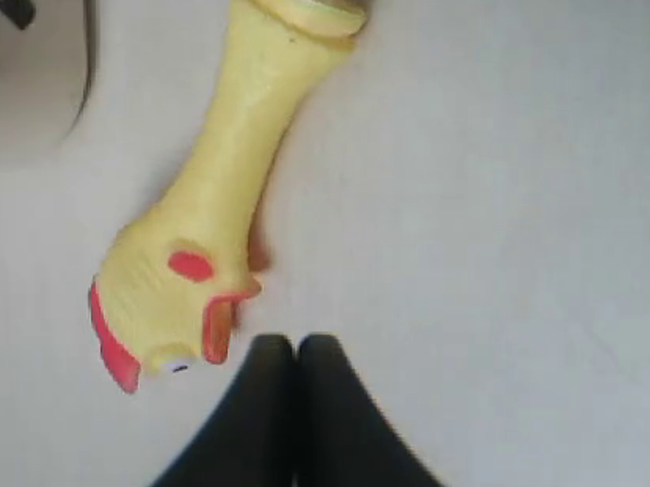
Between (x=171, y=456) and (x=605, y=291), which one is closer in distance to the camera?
(x=605, y=291)

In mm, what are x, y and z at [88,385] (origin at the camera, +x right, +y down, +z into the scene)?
(-102, 61, 335)

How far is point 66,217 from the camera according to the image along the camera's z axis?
32.5 centimetres

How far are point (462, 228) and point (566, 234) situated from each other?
0.098ft

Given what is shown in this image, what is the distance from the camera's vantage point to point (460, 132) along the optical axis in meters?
0.23

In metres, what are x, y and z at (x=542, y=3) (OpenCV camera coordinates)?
(0.059, -0.066, 0.211)

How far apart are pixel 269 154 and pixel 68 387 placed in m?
0.16

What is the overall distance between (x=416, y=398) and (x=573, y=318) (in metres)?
0.06

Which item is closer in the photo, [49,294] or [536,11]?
[536,11]

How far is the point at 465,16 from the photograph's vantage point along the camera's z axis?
0.729 ft

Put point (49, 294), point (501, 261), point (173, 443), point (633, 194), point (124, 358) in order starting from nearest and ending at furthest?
point (633, 194)
point (501, 261)
point (124, 358)
point (173, 443)
point (49, 294)

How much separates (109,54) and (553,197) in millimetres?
179

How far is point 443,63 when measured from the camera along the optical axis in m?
0.23

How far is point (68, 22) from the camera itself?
11.17 inches

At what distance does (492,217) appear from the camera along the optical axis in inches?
9.01

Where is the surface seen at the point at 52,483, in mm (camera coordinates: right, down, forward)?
(-124, 109, 359)

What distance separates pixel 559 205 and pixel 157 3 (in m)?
0.16

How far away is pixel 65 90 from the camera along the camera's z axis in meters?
0.29

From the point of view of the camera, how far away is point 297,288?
0.27m

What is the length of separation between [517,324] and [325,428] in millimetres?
152

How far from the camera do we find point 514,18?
0.21 m

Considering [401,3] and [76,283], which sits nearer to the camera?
[401,3]

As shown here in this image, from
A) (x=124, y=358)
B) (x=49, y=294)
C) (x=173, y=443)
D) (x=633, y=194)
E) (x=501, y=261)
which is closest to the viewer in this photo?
(x=633, y=194)
